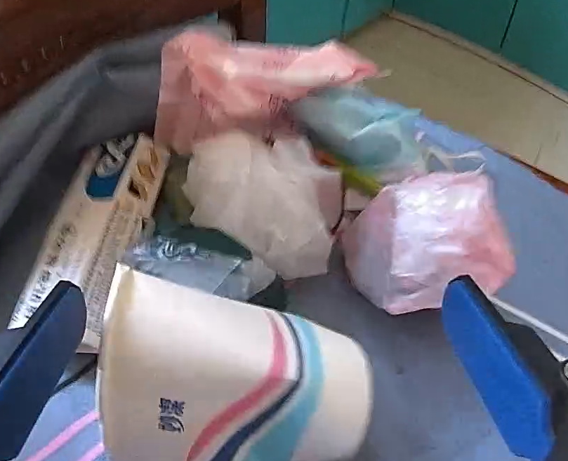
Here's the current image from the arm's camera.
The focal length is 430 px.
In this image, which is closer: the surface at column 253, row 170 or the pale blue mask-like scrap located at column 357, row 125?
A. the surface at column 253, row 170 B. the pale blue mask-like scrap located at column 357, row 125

A.

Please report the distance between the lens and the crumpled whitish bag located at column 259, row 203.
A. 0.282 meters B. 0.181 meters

B.

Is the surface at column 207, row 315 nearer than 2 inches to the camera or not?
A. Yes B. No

B.

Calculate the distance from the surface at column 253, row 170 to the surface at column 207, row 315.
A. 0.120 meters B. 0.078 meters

B.

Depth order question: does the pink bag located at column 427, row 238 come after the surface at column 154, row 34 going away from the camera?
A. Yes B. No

B.

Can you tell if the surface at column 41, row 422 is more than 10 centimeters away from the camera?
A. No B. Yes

B.

